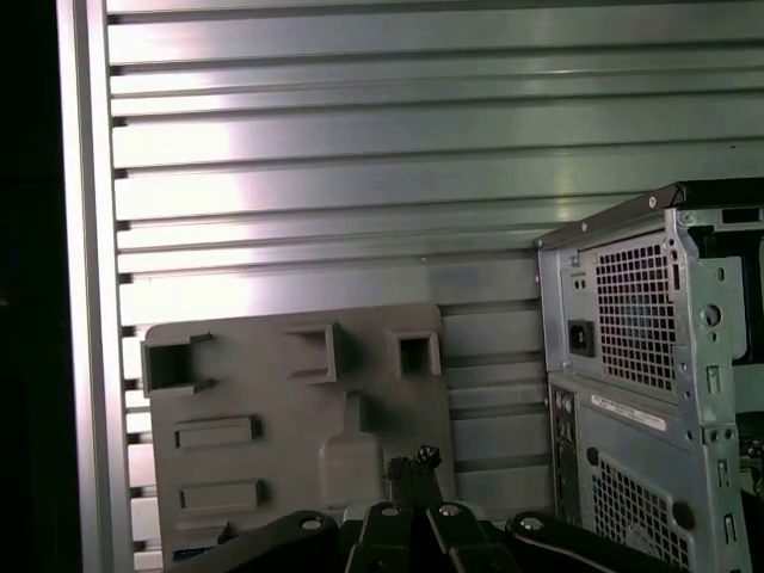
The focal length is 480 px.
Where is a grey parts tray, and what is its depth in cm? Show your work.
Location: (282, 414)
Edge pixels: (154, 443), (448, 415)
Size in the image = √((448 − 154)² + (443 − 415)²) = 295 px
Real size ≈ 21.6 cm
Distance = focal length × real size ÷ size in the image = 480 × 21.6 ÷ 295 = 35.1 cm
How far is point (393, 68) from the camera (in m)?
0.36
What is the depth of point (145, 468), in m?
0.35
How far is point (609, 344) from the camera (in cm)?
28.6
